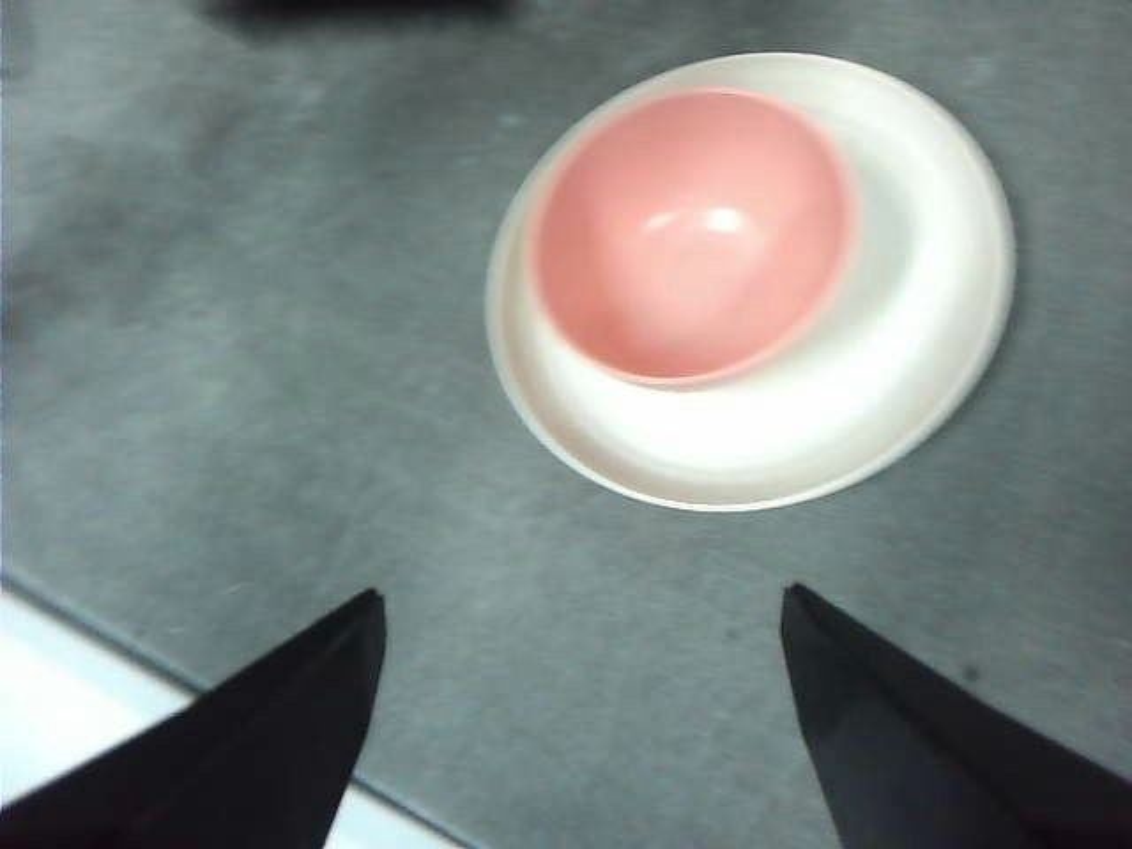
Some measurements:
- the white plate width, estimated (cm): 20
- the bowl depth (cm): 35
- width (the bowl) (cm): 12
